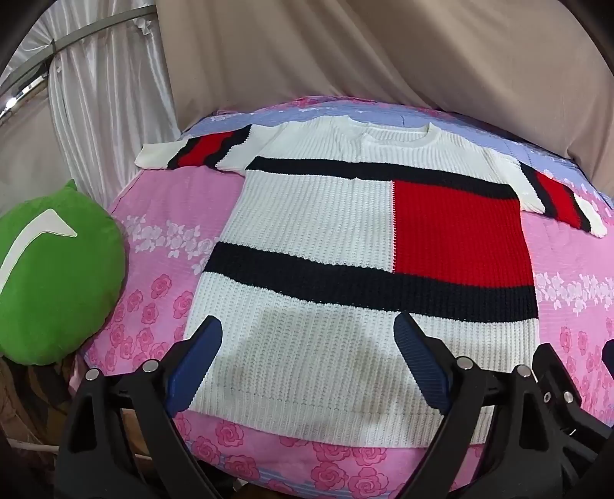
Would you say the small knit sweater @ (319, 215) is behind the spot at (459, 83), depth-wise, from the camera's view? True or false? False
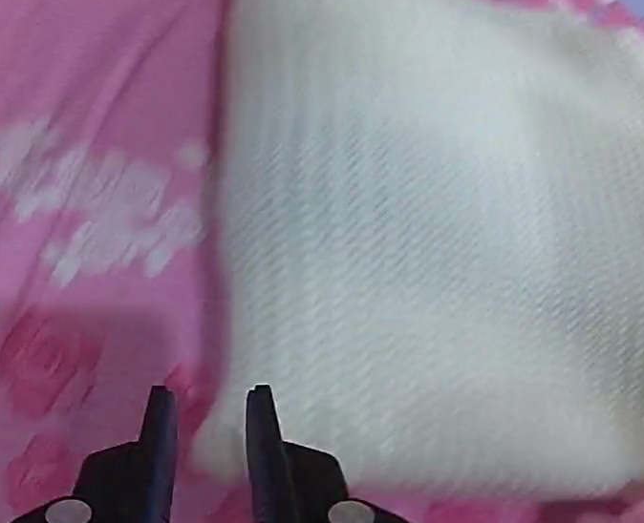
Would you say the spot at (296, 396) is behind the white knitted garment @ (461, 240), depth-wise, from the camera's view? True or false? False
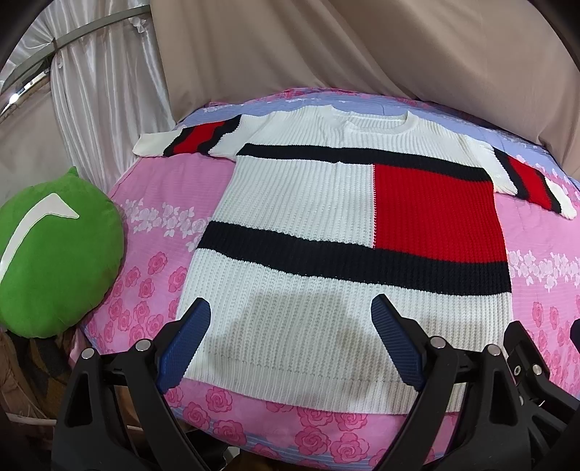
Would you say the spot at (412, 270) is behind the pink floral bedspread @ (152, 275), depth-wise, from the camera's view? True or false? False
